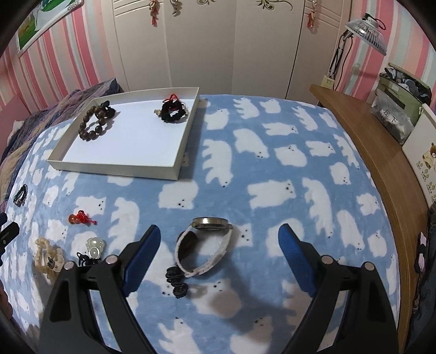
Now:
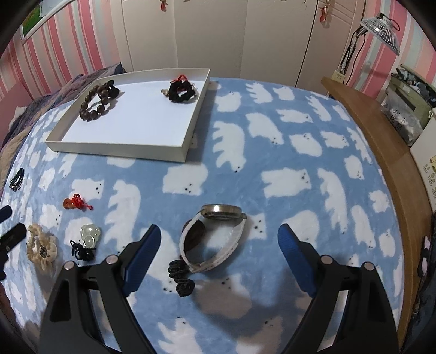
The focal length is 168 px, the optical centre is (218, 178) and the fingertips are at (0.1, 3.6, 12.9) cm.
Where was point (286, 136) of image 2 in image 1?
[271, 149]
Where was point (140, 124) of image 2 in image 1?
[135, 144]
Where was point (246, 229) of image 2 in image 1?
[234, 238]
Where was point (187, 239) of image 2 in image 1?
[181, 249]
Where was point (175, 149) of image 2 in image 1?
[168, 168]
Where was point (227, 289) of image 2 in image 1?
[219, 291]
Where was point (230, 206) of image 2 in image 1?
[217, 219]
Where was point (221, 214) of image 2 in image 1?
[209, 226]
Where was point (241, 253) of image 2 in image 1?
[230, 259]
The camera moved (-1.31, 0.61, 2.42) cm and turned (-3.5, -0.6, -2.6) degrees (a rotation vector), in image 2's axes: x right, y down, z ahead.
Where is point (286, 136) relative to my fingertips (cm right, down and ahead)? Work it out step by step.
Match in image 1: (271, 149)
Lens distortion: too large to triangulate
Estimated depth ≈ 26.4 cm
Right of the camera ≈ 11.6 cm
Down from the camera ≈ -7.3 cm
From the fingertips = (right, down, depth) − fingertips = (11.6, -7.3, 26.4) − (0.1, 3.6, 12.9) = (11.5, -10.9, 13.5) cm
Would the fingertips close on that exact spot? no
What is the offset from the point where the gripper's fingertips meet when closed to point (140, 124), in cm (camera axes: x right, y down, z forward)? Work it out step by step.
Match in image 1: (135, 144)
Lens distortion: too large to triangulate
Estimated depth ≈ 26.9 cm
Right of the camera ≈ -14.1 cm
Down from the camera ≈ -9.9 cm
From the fingertips = (right, down, depth) − fingertips = (-14.1, -9.9, 26.9) − (0.1, 3.6, 12.9) = (-14.2, -13.5, 14.0) cm
Would the fingertips close on that exact spot? no
